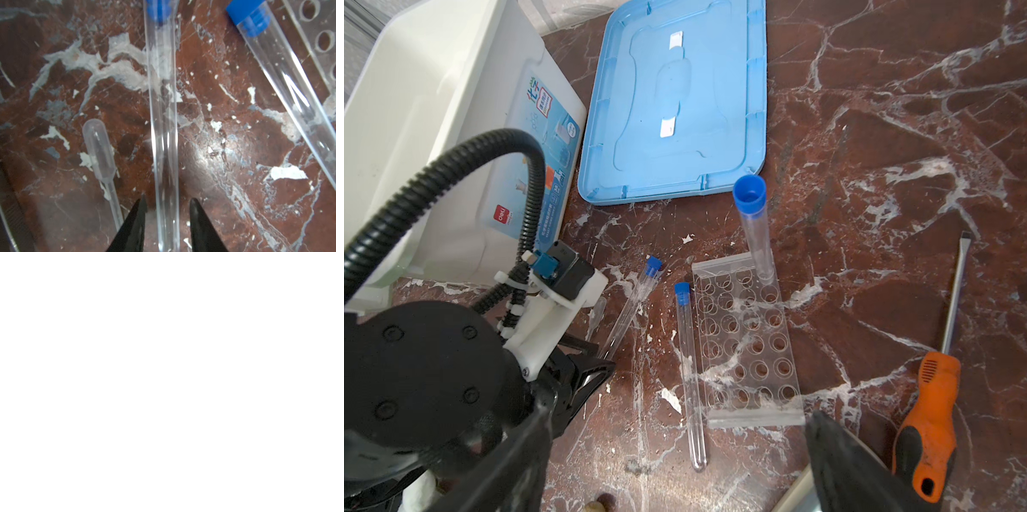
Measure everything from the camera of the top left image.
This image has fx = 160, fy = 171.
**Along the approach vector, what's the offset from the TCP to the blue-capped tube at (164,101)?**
26 mm

